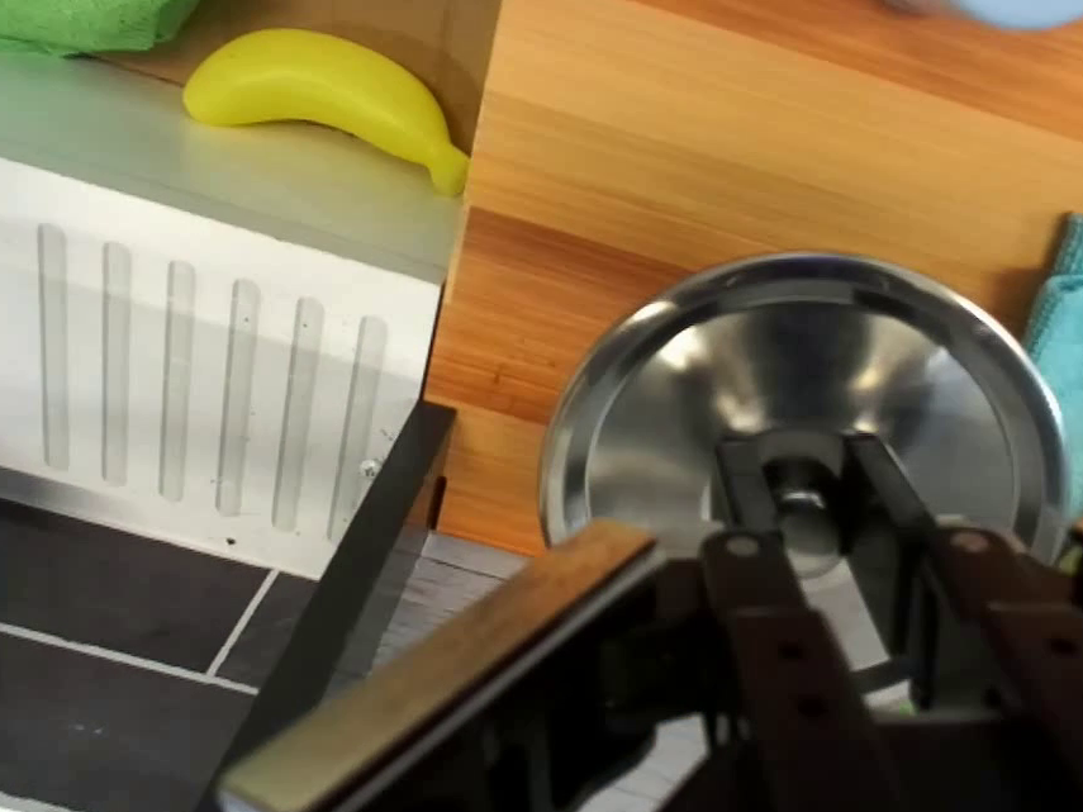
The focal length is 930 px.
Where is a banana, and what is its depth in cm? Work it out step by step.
Location: (286, 74)
Edges: (206, 60), (447, 132)
Span in pixels = √((447 - 206)² + (132 - 60)²) = 252 px
Real span ≈ 8.1 cm
Depth = focal length × real span / span in pixels = 930 × 8.1 / 252 = 29.9 cm
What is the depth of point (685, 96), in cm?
23.0
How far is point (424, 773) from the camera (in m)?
0.088
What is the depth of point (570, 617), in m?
0.109
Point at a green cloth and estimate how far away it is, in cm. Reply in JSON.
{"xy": [62, 1], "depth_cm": 27.5}
